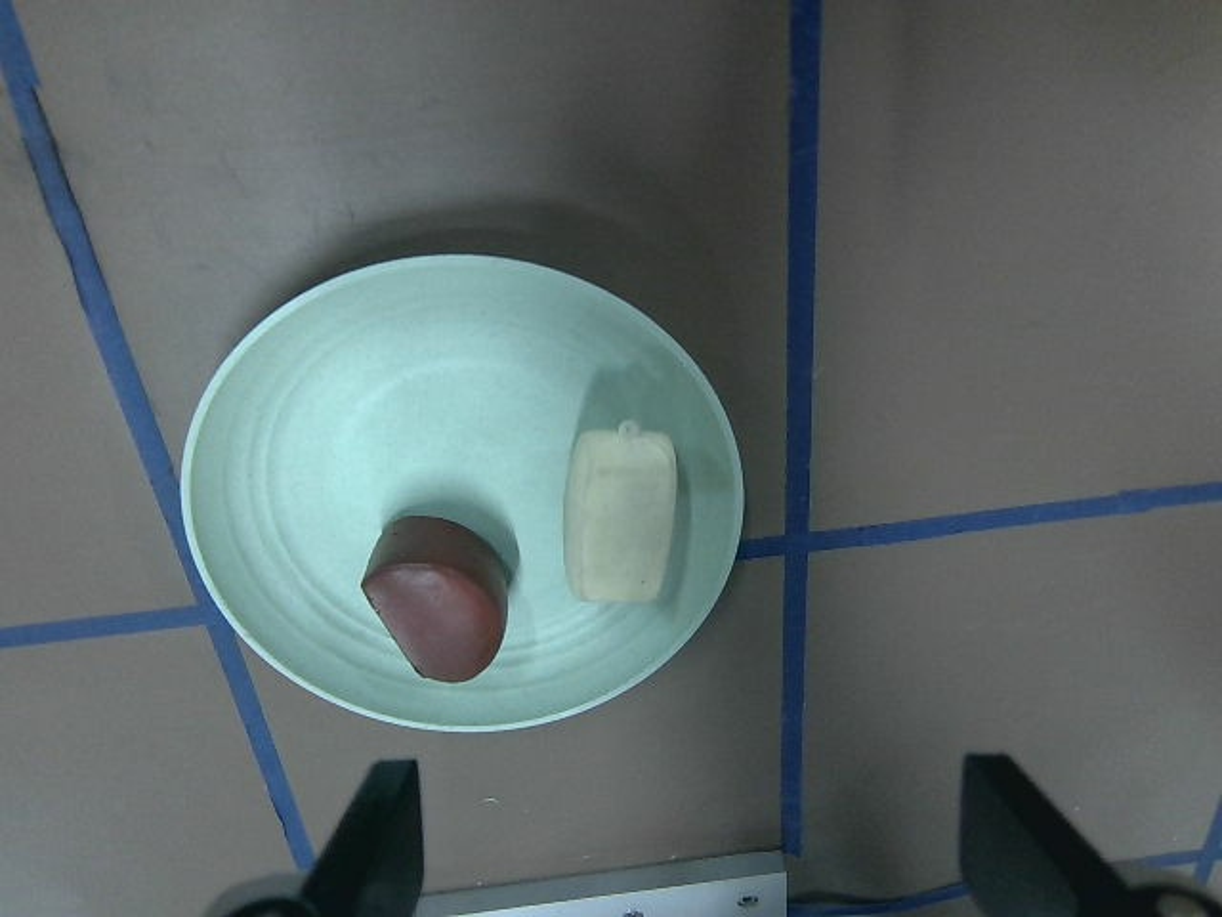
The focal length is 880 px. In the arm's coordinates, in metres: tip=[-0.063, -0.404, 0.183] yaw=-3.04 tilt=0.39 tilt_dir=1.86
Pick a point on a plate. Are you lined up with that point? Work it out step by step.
Plate: at (434, 386)
Where the gripper would land: (611, 388)
Offset right in the picture ~ -0.064 m
Offset up in the picture ~ 0.003 m
Picture right, in the arm's axes = (cos(yaw), sin(yaw)) = (cos(-3.04), sin(-3.04)) = (-0.995, -0.101)
Picture up, in the arm's axes = (-sin(yaw), cos(yaw)) = (0.101, -0.995)
Move = offset right * picture right + offset up * picture up = -0.064 * (-0.995, -0.101) + 0.003 * (0.101, -0.995) = (0.064, 0.003) m
New position = tip + move = (-0.063, -0.404) + (0.064, 0.003) = (0.001, -0.401) m
Length of the move = sqrt(0.064**2 + 0.003**2) = 0.064 m
Lined up (within 0.02 m)? 0.064 >= 0.02, so no
